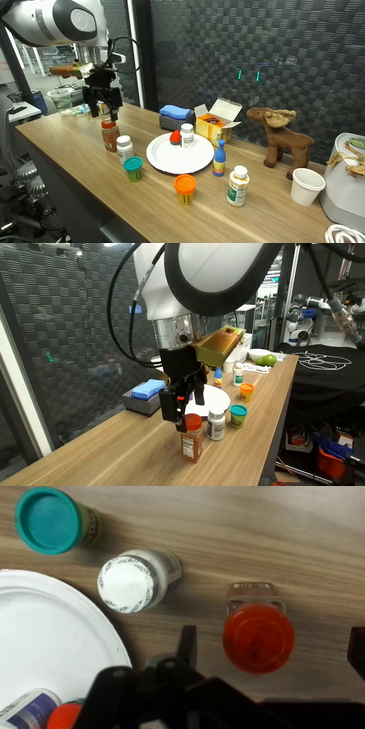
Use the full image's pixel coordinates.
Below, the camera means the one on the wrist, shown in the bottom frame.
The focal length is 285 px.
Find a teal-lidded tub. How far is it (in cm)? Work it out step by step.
Pixel: (49, 520)
Endpoints: (39, 553), (70, 496)
Apparent span = √((70 - 39)² + (553 - 496)²) = 65 px
Actual span ≈ 5.1 cm
Distance = focal length × actual span / apparent span = 285 × 5.1 / 65 = 22.4 cm
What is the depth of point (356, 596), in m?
0.265
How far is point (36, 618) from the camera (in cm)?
29.2
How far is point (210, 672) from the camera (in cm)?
29.2
